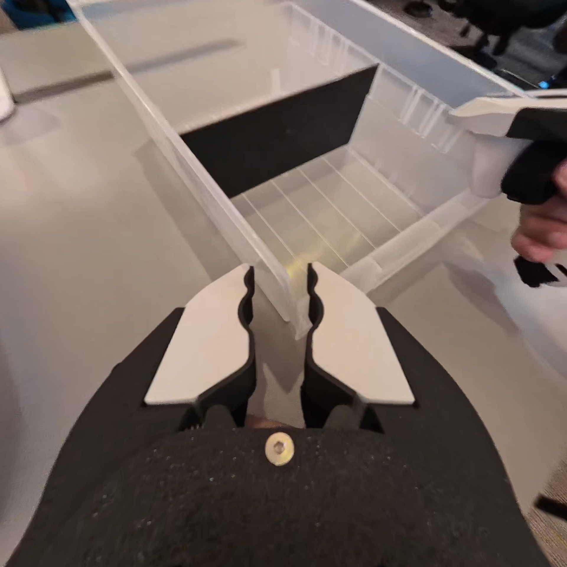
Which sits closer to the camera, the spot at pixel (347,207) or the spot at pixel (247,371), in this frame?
It looks like the spot at pixel (247,371) is nearer.
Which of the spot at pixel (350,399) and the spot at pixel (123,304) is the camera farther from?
That's the spot at pixel (123,304).
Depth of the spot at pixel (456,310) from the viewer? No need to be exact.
The depth is 20 cm.
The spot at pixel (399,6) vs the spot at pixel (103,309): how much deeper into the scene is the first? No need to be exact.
The spot at pixel (399,6) sits 192 cm further back.
